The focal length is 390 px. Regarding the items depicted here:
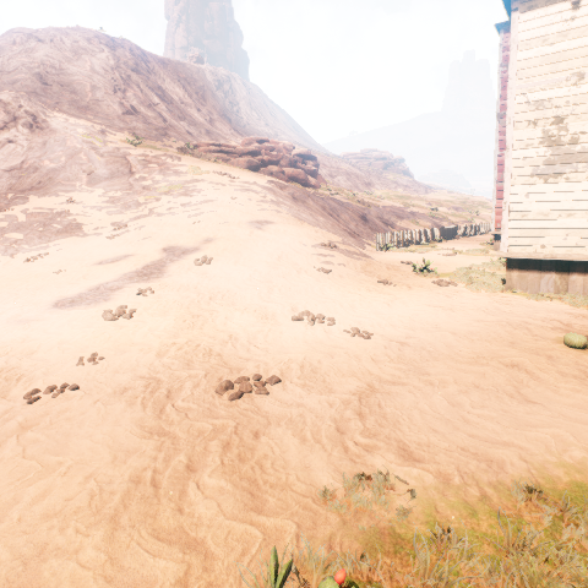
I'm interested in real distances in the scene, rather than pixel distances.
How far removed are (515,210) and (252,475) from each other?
9.42 metres

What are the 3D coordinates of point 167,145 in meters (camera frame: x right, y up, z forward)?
(-10.36, 12.20, 31.07)

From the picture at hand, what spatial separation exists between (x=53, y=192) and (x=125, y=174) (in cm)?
387

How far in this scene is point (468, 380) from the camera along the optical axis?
16.4 feet

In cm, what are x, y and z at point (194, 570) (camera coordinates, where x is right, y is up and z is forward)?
(-58, -158, 238)

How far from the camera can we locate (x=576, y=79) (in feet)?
27.9

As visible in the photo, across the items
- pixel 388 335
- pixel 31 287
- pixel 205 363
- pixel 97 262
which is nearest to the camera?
pixel 205 363

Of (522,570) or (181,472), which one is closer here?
(522,570)

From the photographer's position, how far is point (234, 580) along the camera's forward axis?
2.28 meters

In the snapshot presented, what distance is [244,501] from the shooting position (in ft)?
9.58

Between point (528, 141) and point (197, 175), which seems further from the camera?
point (197, 175)

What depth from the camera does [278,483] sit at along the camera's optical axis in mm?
3096

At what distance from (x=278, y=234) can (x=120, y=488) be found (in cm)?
1232

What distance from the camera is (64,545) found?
2562 millimetres

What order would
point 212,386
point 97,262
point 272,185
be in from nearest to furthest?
point 212,386 < point 97,262 < point 272,185

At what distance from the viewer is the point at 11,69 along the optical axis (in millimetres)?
33178

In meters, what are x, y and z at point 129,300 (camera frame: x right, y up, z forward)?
(-3.76, -0.12, 8.95)

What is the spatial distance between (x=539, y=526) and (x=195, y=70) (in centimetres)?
7239

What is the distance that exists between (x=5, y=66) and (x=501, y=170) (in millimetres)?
41134

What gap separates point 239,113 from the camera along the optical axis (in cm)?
6753

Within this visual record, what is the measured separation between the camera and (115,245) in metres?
14.3

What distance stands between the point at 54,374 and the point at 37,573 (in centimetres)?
333

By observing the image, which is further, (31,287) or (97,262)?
(97,262)
